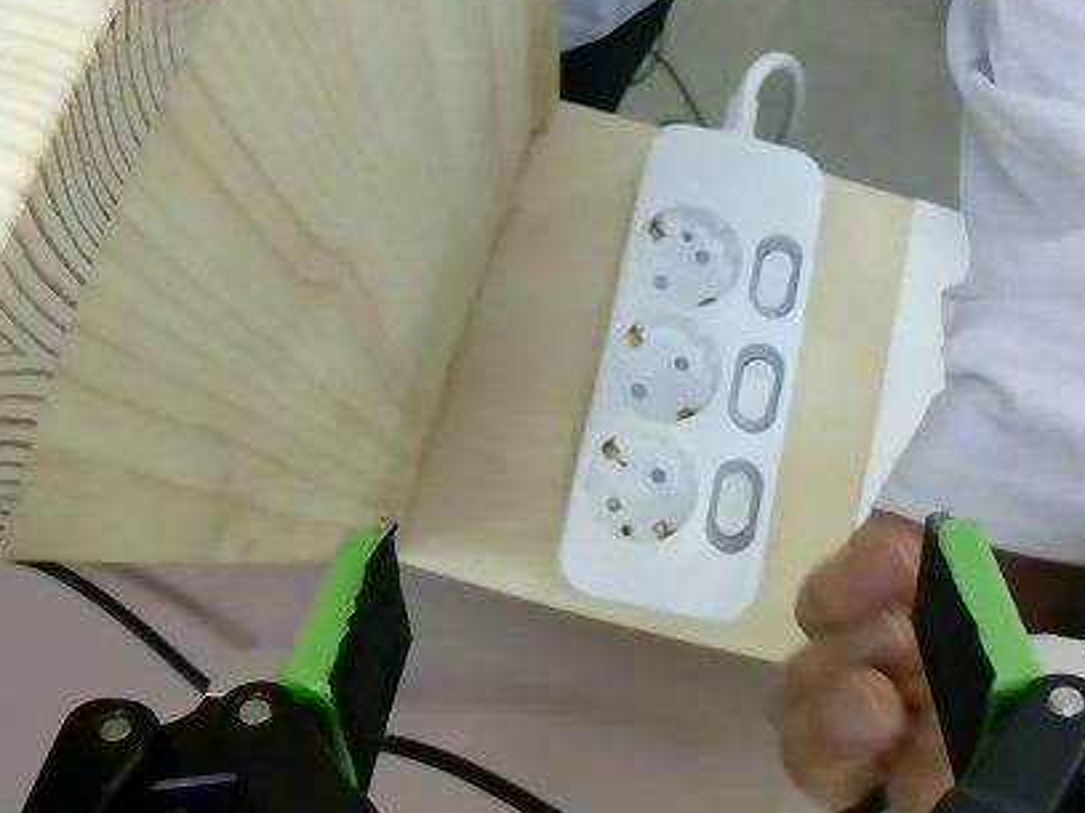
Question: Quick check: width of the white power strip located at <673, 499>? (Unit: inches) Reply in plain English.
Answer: A grasp on the white power strip located at <673, 499> requires a jaw opening of about 2.7 in.

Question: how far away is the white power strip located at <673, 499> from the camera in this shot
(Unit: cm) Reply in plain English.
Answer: The white power strip located at <673, 499> lies at roughly 32.0 cm from the camera.

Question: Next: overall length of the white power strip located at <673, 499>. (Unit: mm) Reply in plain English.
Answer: End to end, the white power strip located at <673, 499> spans about 175 mm.

